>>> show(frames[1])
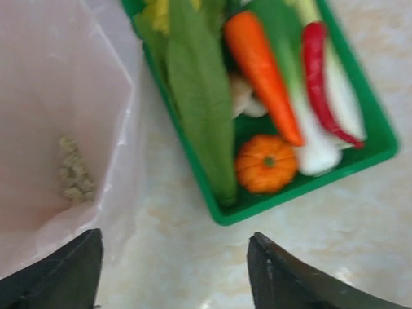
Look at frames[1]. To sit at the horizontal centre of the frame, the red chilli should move left.
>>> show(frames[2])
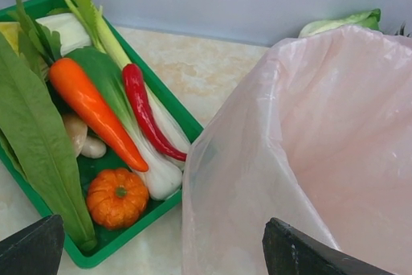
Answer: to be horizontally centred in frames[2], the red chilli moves right.
